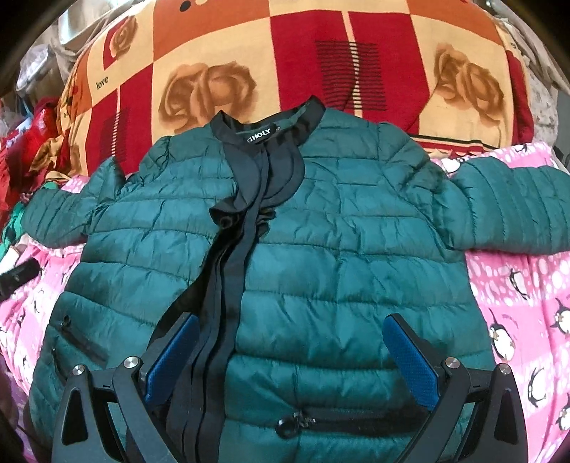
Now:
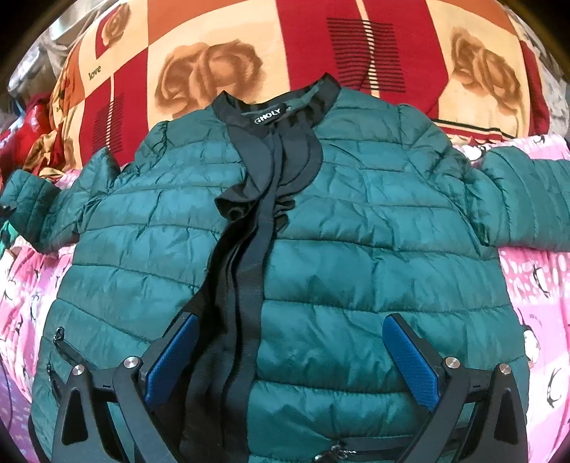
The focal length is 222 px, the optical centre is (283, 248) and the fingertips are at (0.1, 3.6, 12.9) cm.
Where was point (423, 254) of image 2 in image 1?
[385, 256]
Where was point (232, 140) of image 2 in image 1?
[226, 157]
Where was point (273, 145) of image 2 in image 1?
[262, 162]
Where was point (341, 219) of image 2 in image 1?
[313, 226]
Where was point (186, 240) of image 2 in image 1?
[184, 242]
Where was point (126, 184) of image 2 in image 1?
[132, 193]
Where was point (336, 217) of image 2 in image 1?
[309, 225]
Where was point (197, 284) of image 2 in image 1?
[192, 278]
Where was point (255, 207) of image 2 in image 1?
[243, 217]
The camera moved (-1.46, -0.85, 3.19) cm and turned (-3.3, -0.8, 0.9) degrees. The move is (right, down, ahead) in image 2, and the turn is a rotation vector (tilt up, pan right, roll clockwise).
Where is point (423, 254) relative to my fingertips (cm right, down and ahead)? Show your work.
Match in image 1: (385, 256)
Lens distortion: too large to triangulate
Depth by eye ≈ 13.9 cm
Right of the camera ≈ 10.2 cm
Down from the camera ≈ 0.4 cm
From the fingertips = (right, down, depth) - fingertips = (10.2, 0.4, 13.9) - (0.1, 3.6, 12.9) = (10.1, -3.2, 1.0) cm
Between the fingers? no
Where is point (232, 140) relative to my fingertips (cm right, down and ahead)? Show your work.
Match in image 1: (226, 157)
Lens distortion: too large to triangulate
Depth by eye ≈ 24.9 cm
Right of the camera ≈ -6.5 cm
Down from the camera ≈ -13.6 cm
From the fingertips = (right, down, depth) - fingertips = (-6.5, -13.6, 24.9) - (0.1, 3.6, 12.9) = (-6.6, -17.2, 12.0) cm
Between the fingers? no
